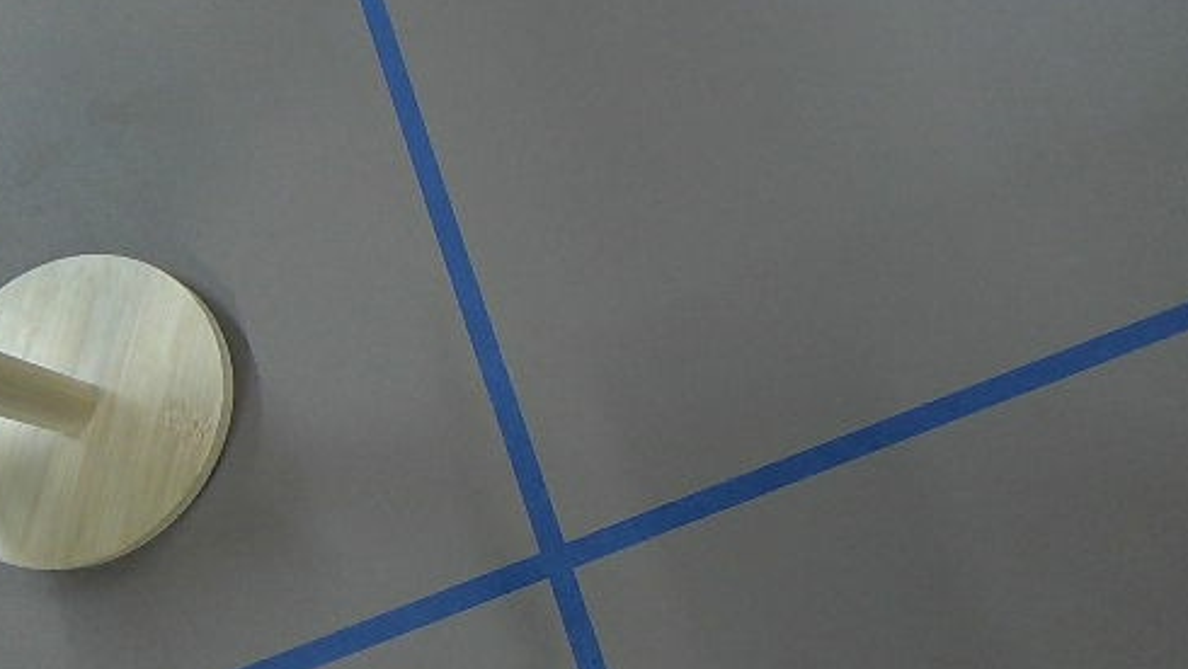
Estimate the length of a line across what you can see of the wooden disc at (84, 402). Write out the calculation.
True size ~ 12.6 cm
Endpoints: (15, 564), (144, 266)
Size in pixels = sqrt((144 - 15)**2 + (564 - 266)**2) = 325 px
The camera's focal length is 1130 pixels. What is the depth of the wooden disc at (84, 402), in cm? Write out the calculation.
Depth = focal length * true size / size in pixels = 1130 * 12.6 / 325 = 43.8 cm
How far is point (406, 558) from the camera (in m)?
0.436
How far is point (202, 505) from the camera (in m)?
0.448
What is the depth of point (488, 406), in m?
0.450
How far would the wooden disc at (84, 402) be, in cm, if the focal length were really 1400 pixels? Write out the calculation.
Depth = focal length * true size / size in pixels = 1400 * 12.6 / 325 = 54.3 cm
